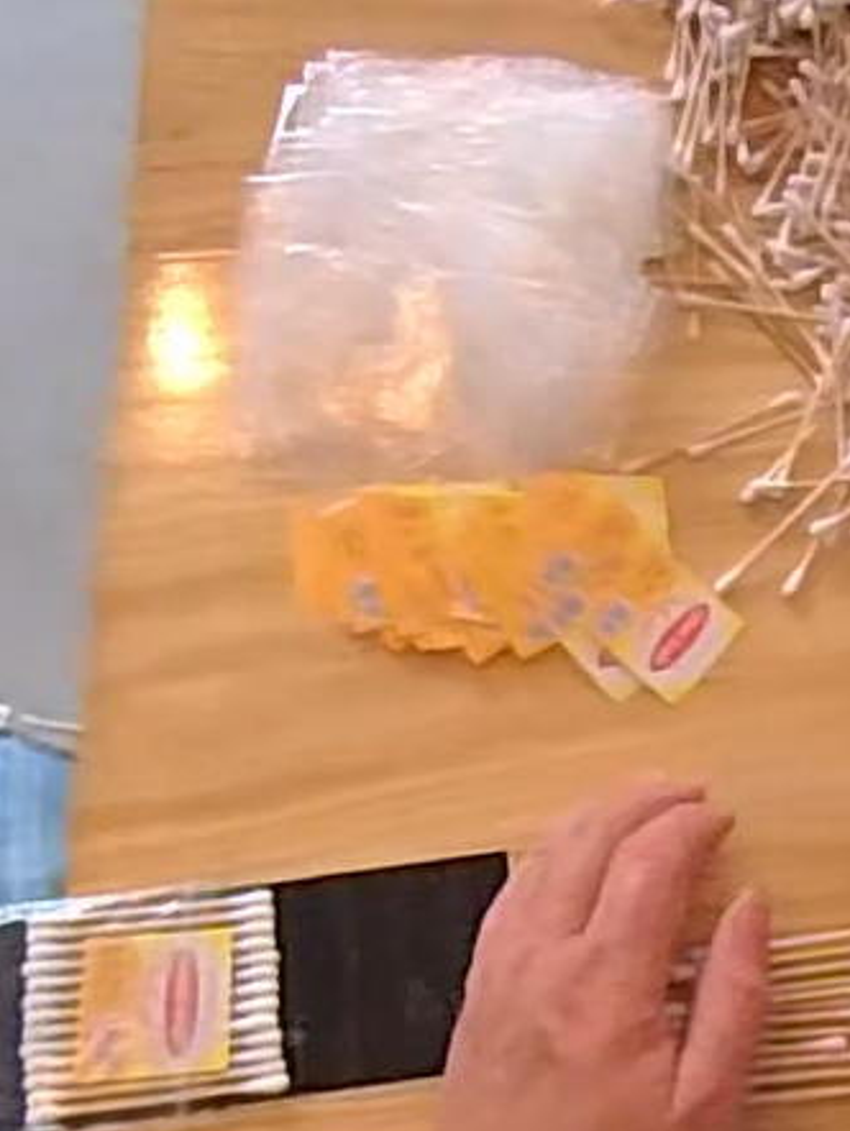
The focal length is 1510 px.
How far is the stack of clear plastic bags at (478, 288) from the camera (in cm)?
55.8
